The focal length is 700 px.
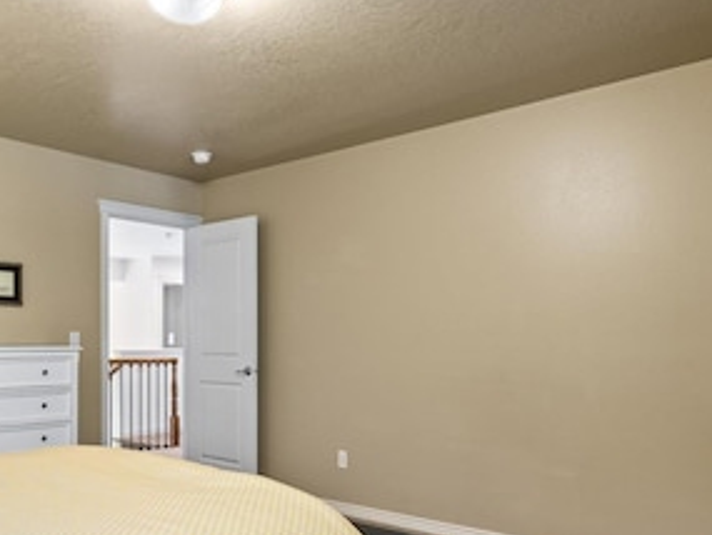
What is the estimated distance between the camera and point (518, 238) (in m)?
3.92

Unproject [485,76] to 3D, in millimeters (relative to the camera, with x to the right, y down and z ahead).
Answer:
(596, -881, 3503)

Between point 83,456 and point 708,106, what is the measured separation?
10.2 feet

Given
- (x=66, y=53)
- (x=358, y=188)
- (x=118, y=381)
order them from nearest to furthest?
(x=66, y=53) < (x=358, y=188) < (x=118, y=381)

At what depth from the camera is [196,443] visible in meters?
5.17

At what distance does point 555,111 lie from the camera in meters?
3.84

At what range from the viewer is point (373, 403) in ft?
14.6

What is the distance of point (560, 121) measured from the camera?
3822mm

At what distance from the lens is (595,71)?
3.50 metres

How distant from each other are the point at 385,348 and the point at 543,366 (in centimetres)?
103

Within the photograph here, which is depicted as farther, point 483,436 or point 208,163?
point 208,163

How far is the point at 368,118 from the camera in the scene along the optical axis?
162 inches

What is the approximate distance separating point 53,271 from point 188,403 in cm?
144

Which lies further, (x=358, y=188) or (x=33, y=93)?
(x=358, y=188)

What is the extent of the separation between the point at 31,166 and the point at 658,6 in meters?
3.59

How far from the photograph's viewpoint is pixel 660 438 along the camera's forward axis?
134 inches

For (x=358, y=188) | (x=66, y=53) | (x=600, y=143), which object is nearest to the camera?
(x=66, y=53)

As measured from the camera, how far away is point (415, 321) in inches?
169

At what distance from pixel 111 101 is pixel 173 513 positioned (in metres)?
2.59

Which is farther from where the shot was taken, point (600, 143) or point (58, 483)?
point (600, 143)

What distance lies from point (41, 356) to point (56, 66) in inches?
65.6

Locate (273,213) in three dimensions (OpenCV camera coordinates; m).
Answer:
(-0.61, -0.37, 5.08)

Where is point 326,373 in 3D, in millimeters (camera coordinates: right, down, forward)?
(-213, 729, 4704)
